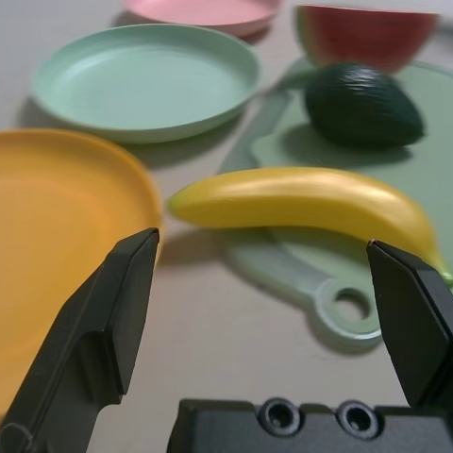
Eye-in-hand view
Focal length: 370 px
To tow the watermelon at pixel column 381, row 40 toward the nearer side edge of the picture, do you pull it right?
yes
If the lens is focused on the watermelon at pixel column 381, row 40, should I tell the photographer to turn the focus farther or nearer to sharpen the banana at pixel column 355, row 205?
nearer
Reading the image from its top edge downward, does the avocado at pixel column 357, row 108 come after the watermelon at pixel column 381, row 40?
yes
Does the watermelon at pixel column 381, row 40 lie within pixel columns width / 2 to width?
yes
